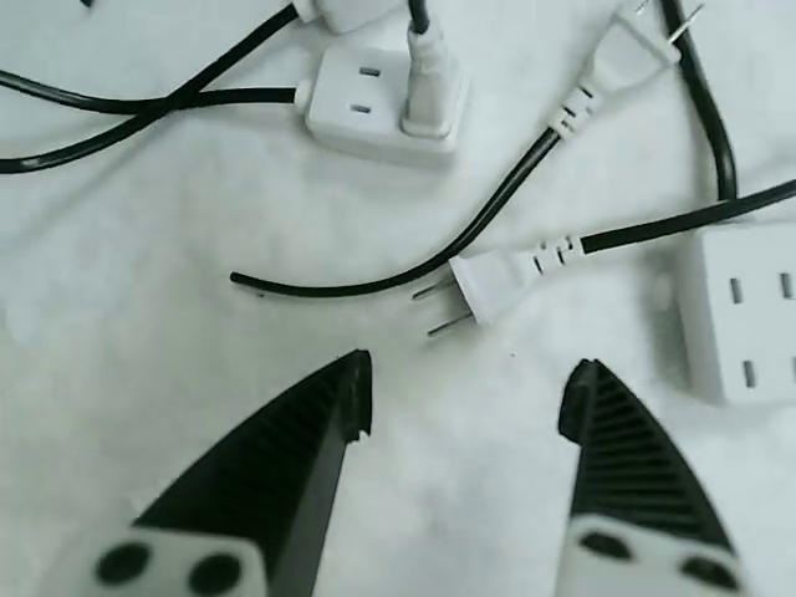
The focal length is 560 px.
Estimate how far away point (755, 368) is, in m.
0.144
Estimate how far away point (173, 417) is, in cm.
20.2
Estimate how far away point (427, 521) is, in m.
0.180
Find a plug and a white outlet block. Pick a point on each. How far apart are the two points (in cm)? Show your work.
Plug: at (493, 280), depth ≈ 17.9 cm
White outlet block: at (736, 266), depth ≈ 14.6 cm
Offset across the image ≈ 5.8 cm
Depth offset = 17.9 - 14.6 = 3.3 cm
Total distance = √(offset across the image² + depth offset²) = √(5.8² + 3.3²) = 6.7 cm
